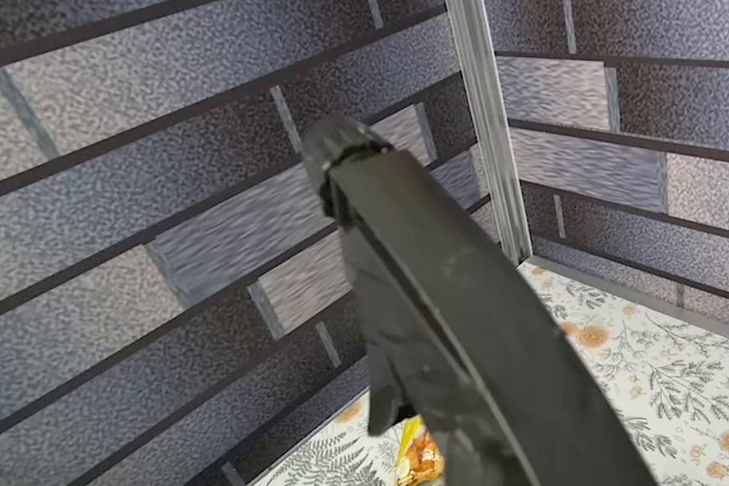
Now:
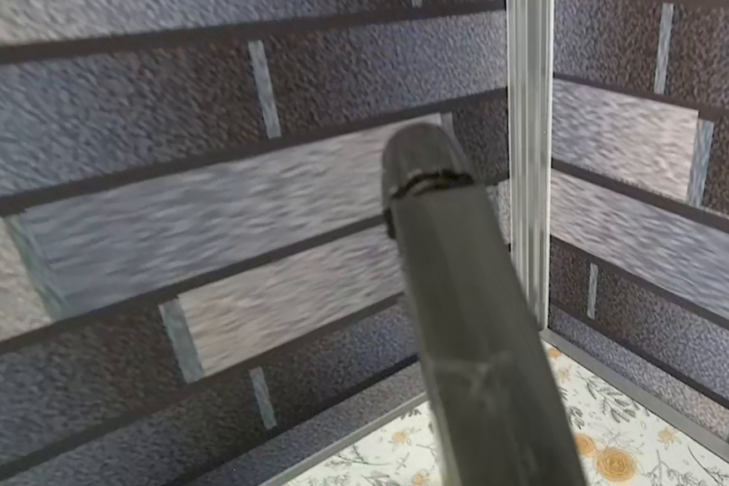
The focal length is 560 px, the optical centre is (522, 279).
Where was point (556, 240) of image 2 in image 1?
[524, 183]
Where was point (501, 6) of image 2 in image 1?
[443, 9]
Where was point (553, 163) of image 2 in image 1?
[509, 122]
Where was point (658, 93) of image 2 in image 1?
[573, 53]
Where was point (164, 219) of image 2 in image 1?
[239, 226]
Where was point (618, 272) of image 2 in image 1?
[575, 196]
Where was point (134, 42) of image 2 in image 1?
[199, 108]
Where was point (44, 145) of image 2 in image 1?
[159, 191]
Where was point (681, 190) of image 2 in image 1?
[604, 123]
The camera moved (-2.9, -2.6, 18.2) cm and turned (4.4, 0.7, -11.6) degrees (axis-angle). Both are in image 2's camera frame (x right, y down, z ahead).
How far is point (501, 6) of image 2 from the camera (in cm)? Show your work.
Same point in image 1: (443, 9)
Lens distortion: small, but non-square pixels can throw off triangulation
Depth ≈ 57.9 cm
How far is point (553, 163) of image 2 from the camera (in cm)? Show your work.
Same point in image 1: (509, 122)
Lens distortion: small, but non-square pixels can throw off triangulation
Depth ≈ 65.7 cm
